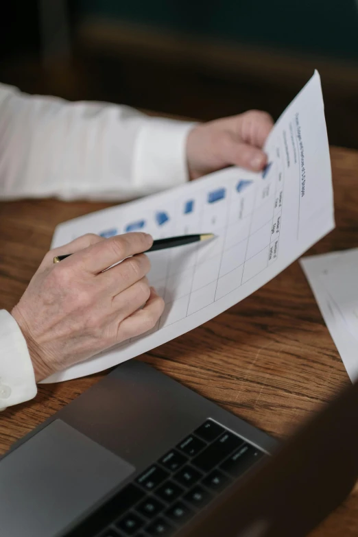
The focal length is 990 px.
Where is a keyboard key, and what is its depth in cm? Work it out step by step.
Position in the image: (217, 451)
Opposite edges: (195, 466), (238, 437)
Apparent size = √((238 - 195)² + (466 - 437)²) = 52 px
Physical size ≈ 3.5 cm
Depth = focal length × physical size / apparent size = 990 × 3.5 / 52 = 66.6 cm
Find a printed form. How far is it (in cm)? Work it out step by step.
Position in the image: (236, 223)
Opposite edges: (47, 379), (327, 143)
Apparent size = √((327 - 47)² + (379 - 143)²) = 366 px
Physical size ≈ 29.8 cm
Depth = focal length × physical size / apparent size = 990 × 29.8 / 366 = 80.6 cm
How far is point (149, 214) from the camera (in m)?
0.908
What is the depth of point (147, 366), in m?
0.761
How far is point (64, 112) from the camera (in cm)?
105.3
